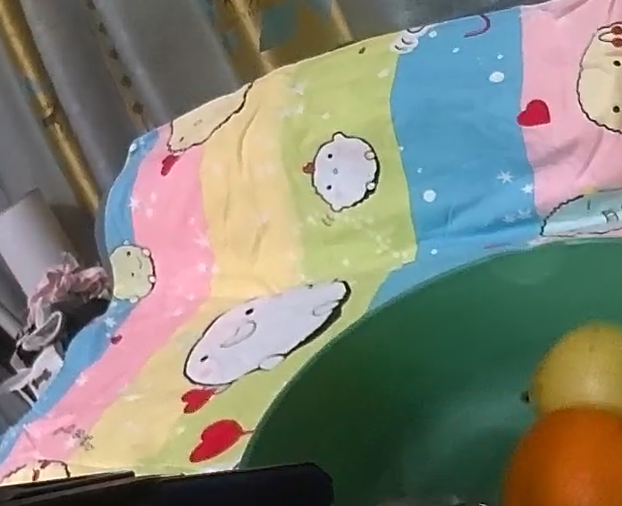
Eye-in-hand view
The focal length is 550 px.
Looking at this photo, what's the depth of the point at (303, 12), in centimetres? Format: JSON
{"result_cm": 93.5}

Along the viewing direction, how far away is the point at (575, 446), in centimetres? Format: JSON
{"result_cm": 14.4}

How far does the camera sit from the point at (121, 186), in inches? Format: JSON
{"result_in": 28.4}

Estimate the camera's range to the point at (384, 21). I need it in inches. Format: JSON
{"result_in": 34.5}

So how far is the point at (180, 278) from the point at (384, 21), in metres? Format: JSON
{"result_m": 0.543}

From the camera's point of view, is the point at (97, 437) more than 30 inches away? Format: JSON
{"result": false}

